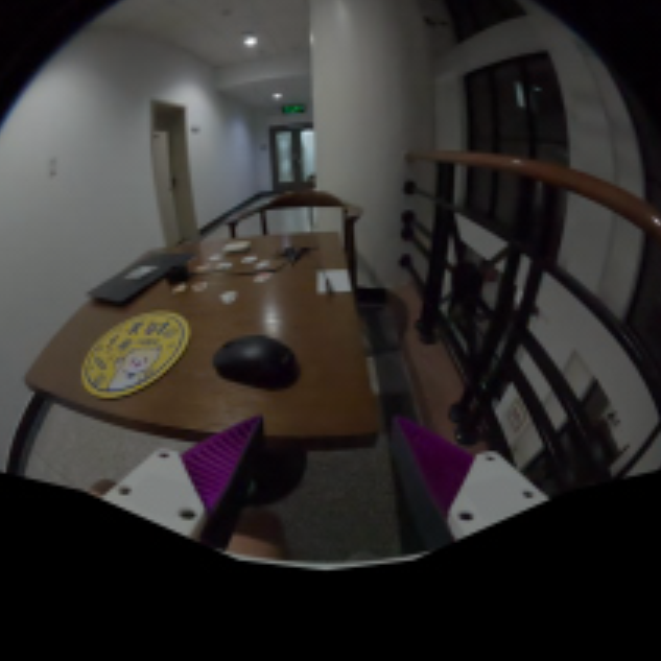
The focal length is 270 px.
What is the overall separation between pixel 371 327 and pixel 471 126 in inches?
216.38

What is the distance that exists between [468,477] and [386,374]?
49.09 inches

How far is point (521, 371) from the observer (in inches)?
22.99

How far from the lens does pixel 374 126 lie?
1224 mm

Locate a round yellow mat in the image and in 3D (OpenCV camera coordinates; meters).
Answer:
[133,355], at (-0.314, 0.043, 0.352)

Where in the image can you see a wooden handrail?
(543, 173)

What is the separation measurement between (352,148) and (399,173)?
31.6 centimetres

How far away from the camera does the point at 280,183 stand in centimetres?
601.4

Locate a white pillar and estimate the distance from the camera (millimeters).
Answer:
(368, 114), 1184 millimeters

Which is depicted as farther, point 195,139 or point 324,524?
point 195,139

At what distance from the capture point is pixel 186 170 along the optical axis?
2.83 metres

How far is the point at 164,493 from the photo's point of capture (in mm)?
63

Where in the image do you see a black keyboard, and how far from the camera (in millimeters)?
(133, 280), 575 millimeters

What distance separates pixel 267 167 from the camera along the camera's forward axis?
5.74 metres

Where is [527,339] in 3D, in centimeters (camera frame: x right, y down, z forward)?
(48.9, 2.8, 54.8)

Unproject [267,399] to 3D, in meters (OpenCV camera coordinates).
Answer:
(-0.071, 0.078, 0.299)

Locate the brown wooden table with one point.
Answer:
(211, 311)

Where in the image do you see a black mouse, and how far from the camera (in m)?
(258, 361), 0.311 m

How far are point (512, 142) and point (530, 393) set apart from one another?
16.684 ft

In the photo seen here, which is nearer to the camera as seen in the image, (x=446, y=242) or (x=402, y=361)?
(x=446, y=242)

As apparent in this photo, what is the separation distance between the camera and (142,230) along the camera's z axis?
6.973 feet

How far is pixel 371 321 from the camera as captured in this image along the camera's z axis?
165.7 centimetres

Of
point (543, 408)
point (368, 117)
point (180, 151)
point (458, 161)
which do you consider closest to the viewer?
point (543, 408)
